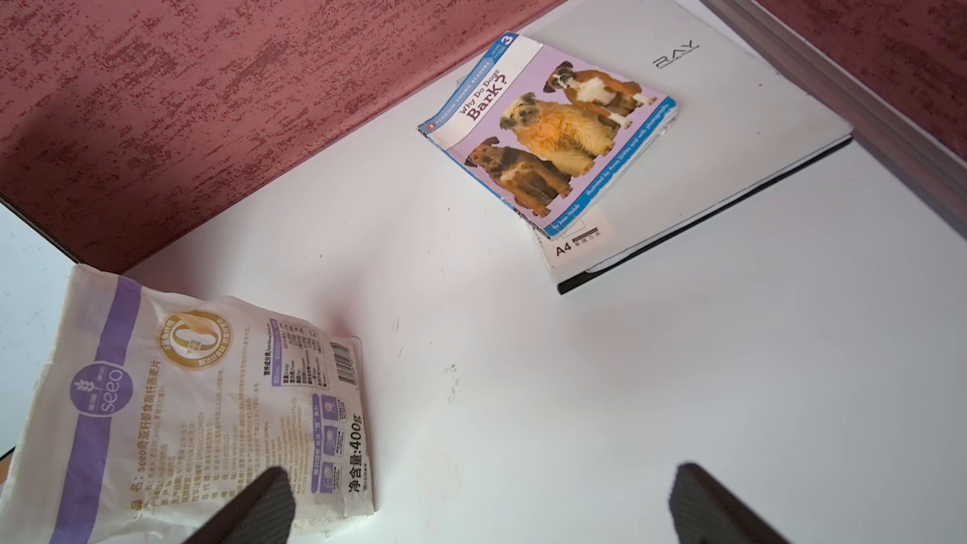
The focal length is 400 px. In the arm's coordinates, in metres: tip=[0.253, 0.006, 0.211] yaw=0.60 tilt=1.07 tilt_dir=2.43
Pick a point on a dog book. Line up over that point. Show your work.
Dog book: pixel (543, 124)
Where the gripper would land: (611, 512)
Error right in the image: about -0.009 m
Error up in the image: about 0.304 m
Image right, in the arm's axes = (cos(yaw), sin(yaw)) = (cos(0.60), sin(0.60)) = (0.825, 0.565)
Image up, in the arm's axes = (-sin(yaw), cos(yaw)) = (-0.565, 0.825)
Move = error right * image right + error up * image up = -0.009 * (0.825, 0.565) + 0.304 * (-0.565, 0.825) = (-0.179, 0.246) m
Goal = tip + move = (0.253, 0.006) + (-0.179, 0.246) = (0.074, 0.252) m
Length of the move = sqrt((-0.179)^2 + 0.246^2) = 0.304 m
Lined up already (within 0.02 m)? 0.304 >= 0.02, so no
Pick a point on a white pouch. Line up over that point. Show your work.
White pouch: pixel (188, 393)
Where the gripper would land: (611, 512)
Error right in the image: about -0.232 m
Error up in the image: about 0.058 m
Image right, in the arm's axes = (cos(yaw), sin(yaw)) = (cos(0.60), sin(0.60)) = (0.825, 0.565)
Image up, in the arm's axes = (-sin(yaw), cos(yaw)) = (-0.565, 0.825)
Move = error right * image right + error up * image up = -0.232 * (0.825, 0.565) + 0.058 * (-0.565, 0.825) = (-0.224, -0.083) m
Goal = tip + move = (0.253, 0.006) + (-0.224, -0.083) = (0.029, -0.077) m
Length of the move = sqrt((-0.224)^2 + (-0.083)^2) = 0.239 m
Lined up already (within 0.02 m)? 0.239 >= 0.02, so no
